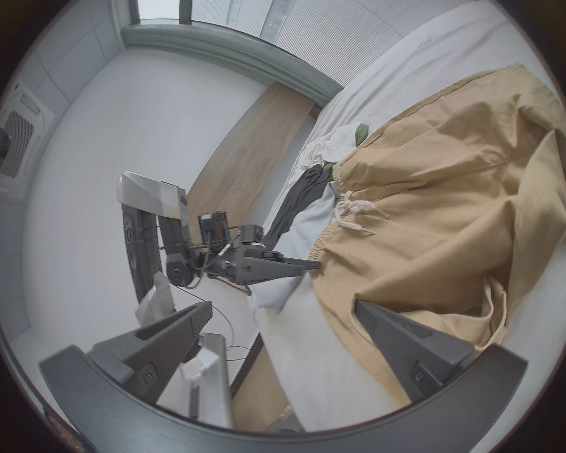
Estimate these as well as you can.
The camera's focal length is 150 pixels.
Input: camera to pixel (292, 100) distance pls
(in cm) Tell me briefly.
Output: The camera is separated from pixel (292, 100) by 100.1 cm.
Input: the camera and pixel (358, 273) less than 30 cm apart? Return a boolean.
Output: true
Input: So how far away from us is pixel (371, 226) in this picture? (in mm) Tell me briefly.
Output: The range from the camera to pixel (371, 226) is 184 mm.
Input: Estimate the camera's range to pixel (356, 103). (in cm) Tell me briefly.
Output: The distance from the camera to pixel (356, 103) is 45.7 cm.
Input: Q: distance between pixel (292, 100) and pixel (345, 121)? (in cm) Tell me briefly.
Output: The real-world distance between pixel (292, 100) and pixel (345, 121) is approximately 83.5 cm.
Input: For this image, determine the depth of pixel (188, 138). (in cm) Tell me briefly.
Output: The camera sees pixel (188, 138) at a depth of 82.9 cm.
